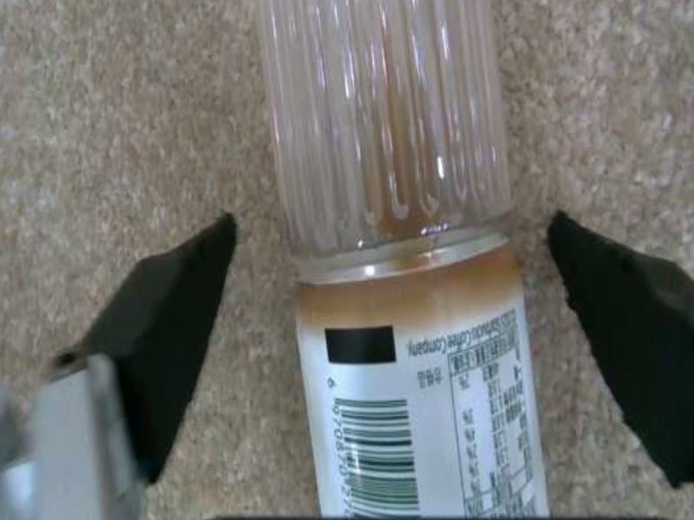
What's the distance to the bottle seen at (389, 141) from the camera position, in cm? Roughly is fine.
about 9 centimetres
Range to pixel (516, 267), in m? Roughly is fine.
about 0.09 metres
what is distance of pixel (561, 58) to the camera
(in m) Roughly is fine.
about 0.12 metres
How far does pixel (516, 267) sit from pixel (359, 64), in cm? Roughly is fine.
about 5 centimetres
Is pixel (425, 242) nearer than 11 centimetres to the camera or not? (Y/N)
Y
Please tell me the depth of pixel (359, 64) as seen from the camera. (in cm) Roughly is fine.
about 9 centimetres
